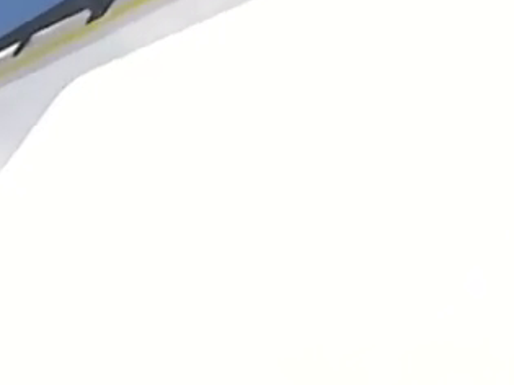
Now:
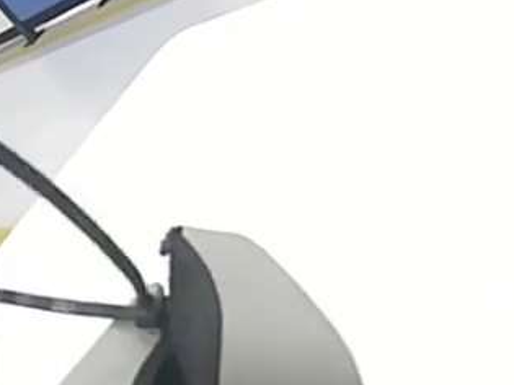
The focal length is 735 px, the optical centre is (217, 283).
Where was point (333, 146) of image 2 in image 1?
[222, 167]
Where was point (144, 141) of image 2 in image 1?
[47, 178]
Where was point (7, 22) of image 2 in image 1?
out of view
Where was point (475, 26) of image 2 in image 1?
[346, 47]
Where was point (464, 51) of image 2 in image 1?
[336, 70]
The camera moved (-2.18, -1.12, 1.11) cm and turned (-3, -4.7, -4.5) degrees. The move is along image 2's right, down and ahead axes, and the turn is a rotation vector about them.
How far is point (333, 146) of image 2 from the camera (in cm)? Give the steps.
Same point in image 1: (222, 167)
Lens distortion: small
Without the rotation = (222, 167) rotated by (3, 4.7, 4.5) degrees = (294, 130)
Shift in x = 294 - 333 = -39 px
Pixels from centre = 294 - 217 = 77 px
Depth = (focal length * move right - pixels from centre * move ahead) / shift = (735 * (-2.18) - 77 * 1.11) / (-39) = (-1602.3 - 85.47) / (-39) = -1687.77 / (-39) = 43.3 cm
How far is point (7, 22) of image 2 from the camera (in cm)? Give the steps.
Same point in image 1: out of view, so can't triangulate
Estimated depth ≈ 369.2 cm
